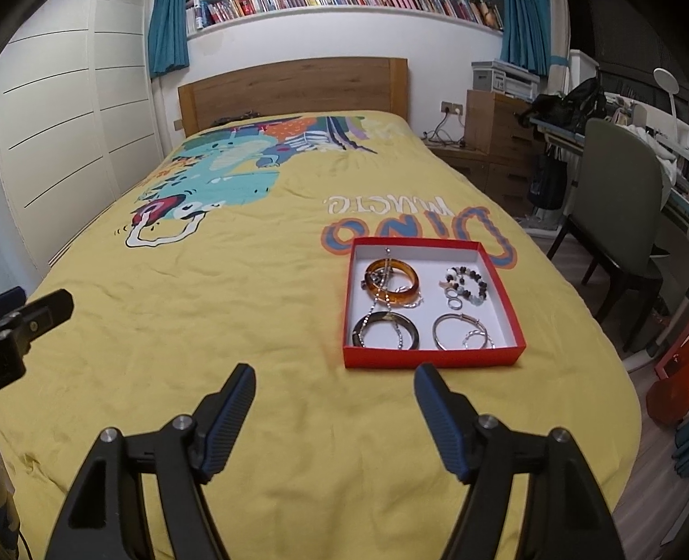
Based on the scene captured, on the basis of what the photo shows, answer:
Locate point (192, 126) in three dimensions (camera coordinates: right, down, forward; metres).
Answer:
(-1.065, -1.115, 1.521)

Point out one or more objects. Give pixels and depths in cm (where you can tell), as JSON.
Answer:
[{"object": "silver chain", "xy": [384, 283]}, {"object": "chair", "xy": [617, 202]}, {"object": "yellow bedspread", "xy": [249, 350], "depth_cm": 29.4}, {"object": "shallow red box", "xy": [433, 356]}]

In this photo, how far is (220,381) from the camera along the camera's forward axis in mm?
263

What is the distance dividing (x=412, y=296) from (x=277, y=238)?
0.258 metres

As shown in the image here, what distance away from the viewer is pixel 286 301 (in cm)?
35.5

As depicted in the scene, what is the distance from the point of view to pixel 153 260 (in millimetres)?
450

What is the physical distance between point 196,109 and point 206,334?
1918 mm

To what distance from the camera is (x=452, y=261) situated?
0.418 m

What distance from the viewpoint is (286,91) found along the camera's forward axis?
4.797ft

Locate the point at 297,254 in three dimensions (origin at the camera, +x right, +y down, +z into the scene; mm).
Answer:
(-76, -41, 437)

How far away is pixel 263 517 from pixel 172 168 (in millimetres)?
1373

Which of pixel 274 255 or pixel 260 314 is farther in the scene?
pixel 274 255

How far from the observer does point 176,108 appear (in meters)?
1.475

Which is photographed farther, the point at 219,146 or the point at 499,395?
the point at 219,146

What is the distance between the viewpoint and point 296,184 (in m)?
0.694

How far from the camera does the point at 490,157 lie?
1.434 m

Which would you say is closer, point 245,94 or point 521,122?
point 521,122

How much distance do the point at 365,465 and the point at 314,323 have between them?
0.176 metres
